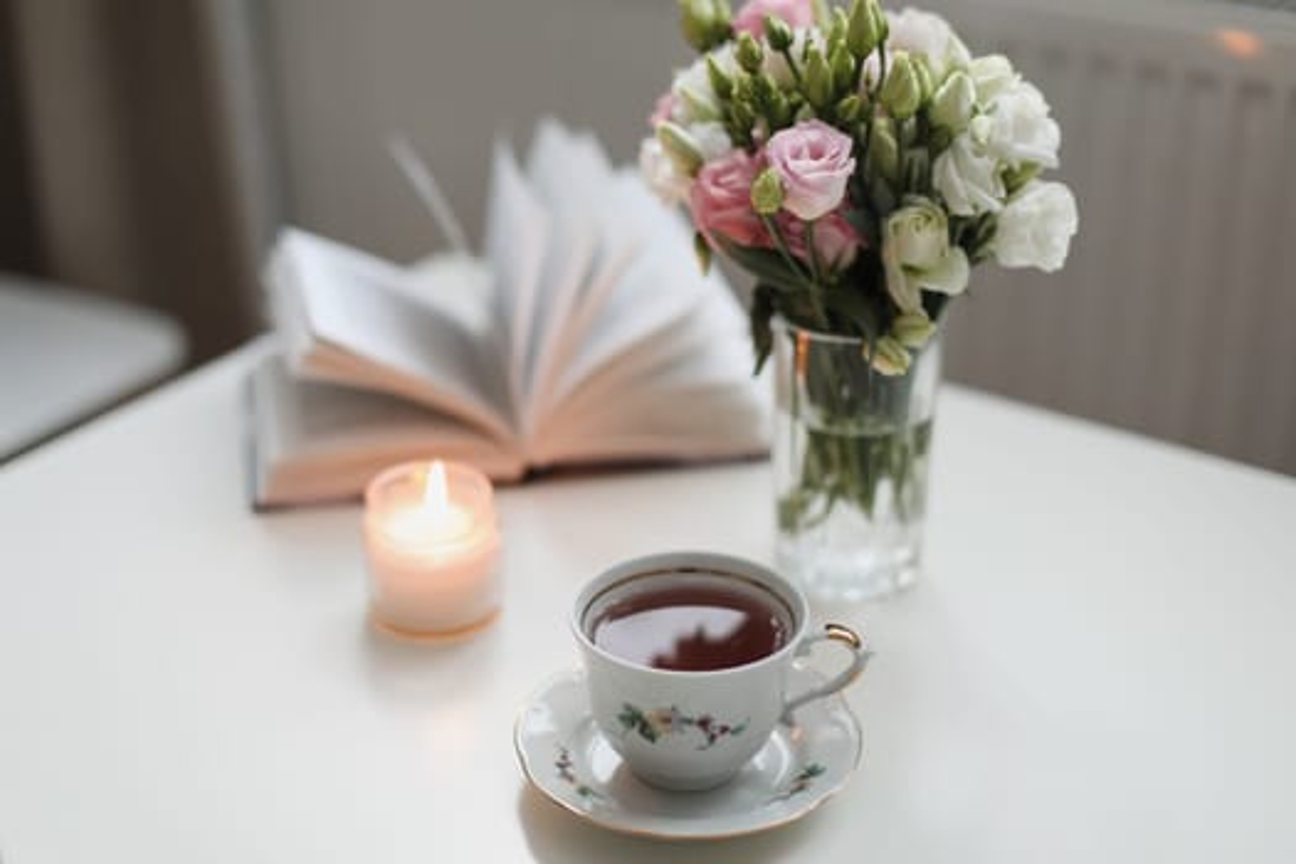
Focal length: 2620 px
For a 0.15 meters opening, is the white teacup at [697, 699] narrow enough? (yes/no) Yes
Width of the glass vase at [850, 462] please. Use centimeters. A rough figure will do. 7 centimeters
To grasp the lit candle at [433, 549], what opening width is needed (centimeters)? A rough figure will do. 6 centimeters
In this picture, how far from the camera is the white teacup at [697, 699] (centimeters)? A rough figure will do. 105 centimeters
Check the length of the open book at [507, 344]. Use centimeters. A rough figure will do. 25 centimeters
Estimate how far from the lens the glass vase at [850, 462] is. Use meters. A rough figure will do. 1.21 meters
